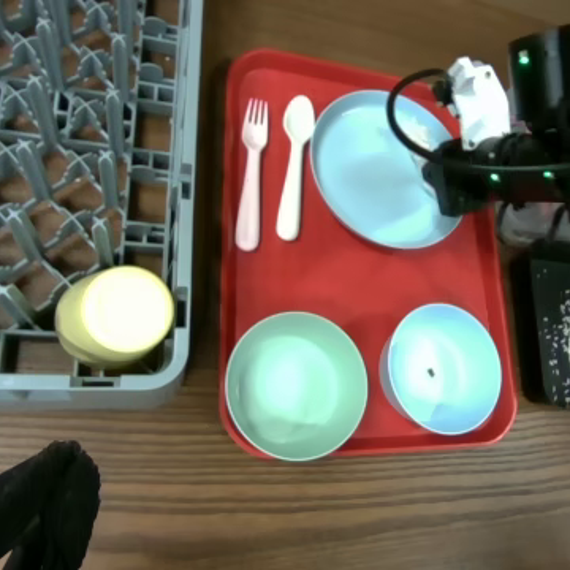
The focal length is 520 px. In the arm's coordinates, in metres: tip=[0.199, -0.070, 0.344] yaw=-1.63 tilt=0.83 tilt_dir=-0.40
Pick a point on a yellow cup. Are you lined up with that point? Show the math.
Yellow cup: pixel (117, 314)
Where the gripper would land if it went straight down: (189, 453)
Gap right in the image ≈ -0.060 m
Gap up in the image ≈ 0.086 m
Image right, in the arm's axes = (cos(yaw), sin(yaw)) = (cos(-1.63), sin(-1.63)) = (-0.059, -0.998)
Image up, in the arm's axes = (-sin(yaw), cos(yaw)) = (0.998, -0.059)
Move = gap right · image right + gap up · image up = -0.060 · (-0.059, -0.998) + 0.086 · (0.998, -0.059) = (0.089, 0.055) m
New position = tip + move = (0.199, -0.070) + (0.089, 0.055) = (0.288, -0.015) m
Length of the move = √(0.089² + 0.055²) = 0.105 m
Lined up (within 0.02 m)? 0.105 ≥ 0.02, so no
